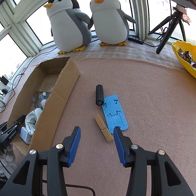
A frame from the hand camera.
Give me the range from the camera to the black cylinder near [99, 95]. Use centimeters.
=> Approx. 18.8 centimeters.
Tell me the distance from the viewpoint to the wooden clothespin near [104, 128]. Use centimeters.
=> Approx. 16.4 centimeters.
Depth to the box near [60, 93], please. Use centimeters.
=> Approx. 19.5 centimeters.
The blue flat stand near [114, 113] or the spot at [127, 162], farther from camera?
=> The blue flat stand near [114, 113].
